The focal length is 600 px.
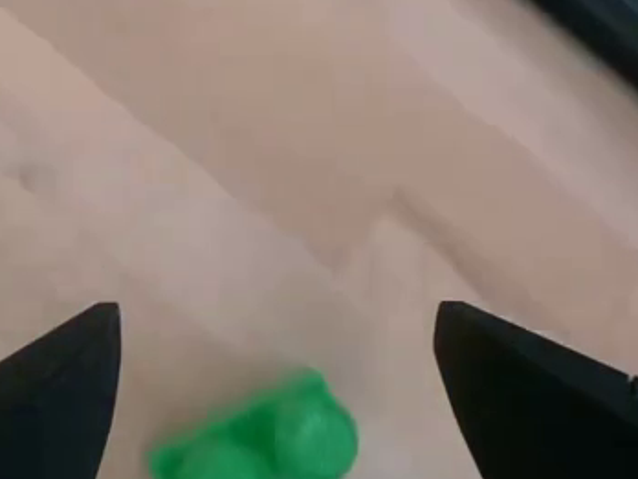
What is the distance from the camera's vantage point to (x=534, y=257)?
0.244 metres

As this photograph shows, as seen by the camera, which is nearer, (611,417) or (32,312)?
(611,417)

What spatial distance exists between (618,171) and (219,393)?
188 millimetres

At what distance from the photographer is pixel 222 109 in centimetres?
21.2

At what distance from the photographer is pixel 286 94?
221 mm

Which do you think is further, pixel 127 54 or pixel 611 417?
pixel 127 54

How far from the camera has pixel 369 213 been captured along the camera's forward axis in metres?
0.224

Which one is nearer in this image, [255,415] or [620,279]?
[255,415]

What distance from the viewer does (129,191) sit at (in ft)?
0.642

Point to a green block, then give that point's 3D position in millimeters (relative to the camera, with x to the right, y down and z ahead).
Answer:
(255, 454), at (-19, 61, 170)

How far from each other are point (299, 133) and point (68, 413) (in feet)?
0.528

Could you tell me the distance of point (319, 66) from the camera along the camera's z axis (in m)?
0.228

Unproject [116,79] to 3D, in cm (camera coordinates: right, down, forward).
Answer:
(-7.2, -5.7, 20.0)

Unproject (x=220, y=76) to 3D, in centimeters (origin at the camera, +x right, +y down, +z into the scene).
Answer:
(-3.7, -6.0, 21.4)

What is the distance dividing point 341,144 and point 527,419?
0.506 ft

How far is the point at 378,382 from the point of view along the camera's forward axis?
0.705 ft

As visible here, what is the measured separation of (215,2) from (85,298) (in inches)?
4.73

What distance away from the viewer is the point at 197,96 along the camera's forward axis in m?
0.209
